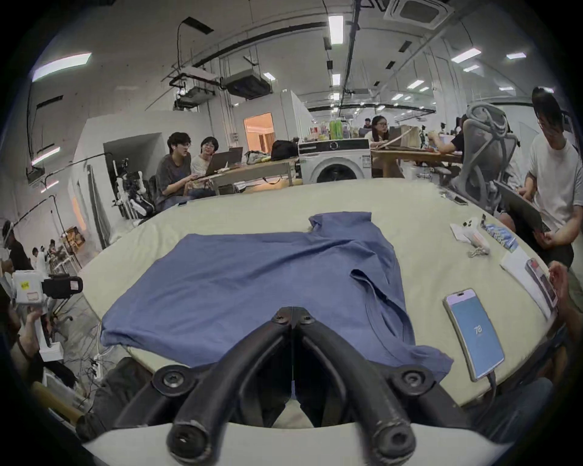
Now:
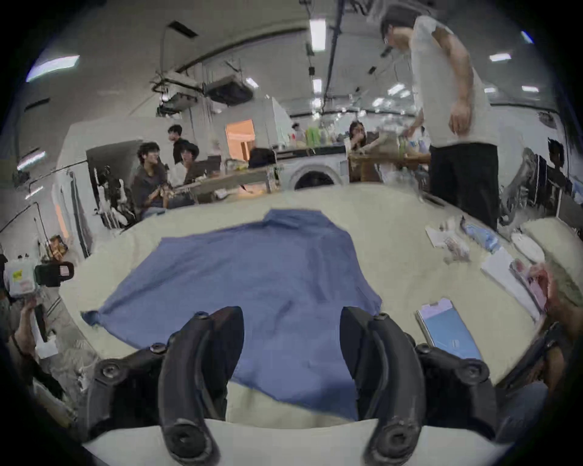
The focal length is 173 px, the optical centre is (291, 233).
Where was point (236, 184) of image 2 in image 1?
[257, 176]
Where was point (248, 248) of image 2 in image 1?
[280, 236]
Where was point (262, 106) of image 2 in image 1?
[281, 99]
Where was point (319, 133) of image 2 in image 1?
[342, 127]
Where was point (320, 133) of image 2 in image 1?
[343, 127]
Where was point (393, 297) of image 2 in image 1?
[422, 285]
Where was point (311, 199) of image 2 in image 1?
[337, 194]
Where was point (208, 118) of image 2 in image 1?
[226, 111]
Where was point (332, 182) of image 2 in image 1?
[354, 175]
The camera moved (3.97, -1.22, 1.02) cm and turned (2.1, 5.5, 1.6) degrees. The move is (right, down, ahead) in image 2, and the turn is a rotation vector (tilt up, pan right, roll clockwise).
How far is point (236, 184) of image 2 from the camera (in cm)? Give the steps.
Match in image 1: (257, 176)
Lens distortion: small
With the camera's turn undone = (257, 176) rotated by (-2.1, -5.5, -1.6) degrees = (238, 183)
Disparity in x = 238 - 236 = 2 px, too small to triangulate
Estimated depth ≈ 137.1 cm
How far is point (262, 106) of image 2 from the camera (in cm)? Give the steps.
Match in image 1: (281, 99)
Lens distortion: too large to triangulate
Estimated depth ≈ 504.3 cm
